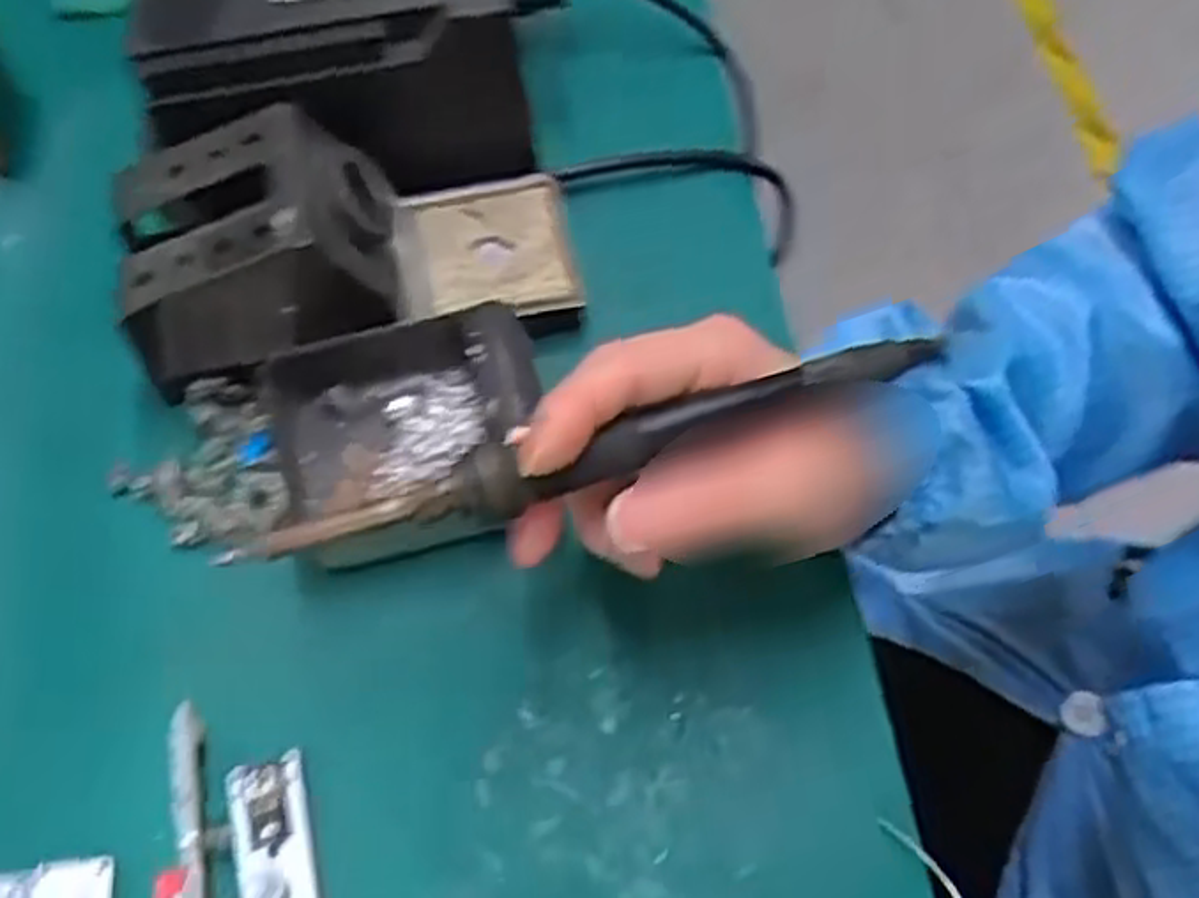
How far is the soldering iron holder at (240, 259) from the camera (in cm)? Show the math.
Edge pixels: (119, 302), (396, 199)
Real size parallel to the image plane ≈ 10.7 cm
Apparent size = √((396 - 119)² + (302 - 199)²) = 296 px
Focal length ≈ 1150 px
Depth = focal length × real size / apparent size = 1150 × 10.7 / 296 = 41.6 cm
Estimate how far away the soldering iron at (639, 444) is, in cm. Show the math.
Edge pixels: (263, 538), (930, 362)
Real size parallel to the image plane ≈ 19.1 cm
Apparent size = √((930 - 263)² + (538 - 362)²) = 690 px
Depth = focal length × real size / apparent size = 1150 × 19.1 / 690 = 31.8 cm
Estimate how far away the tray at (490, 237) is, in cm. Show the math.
Edge pixels: (395, 245), (569, 245)
Real size parallel to the image plane ≈ 6.8 cm
Apparent size = 569 - 395 = 174 px
Depth = focal length × real size / apparent size = 1150 × 6.8 / 174 = 44.9 cm
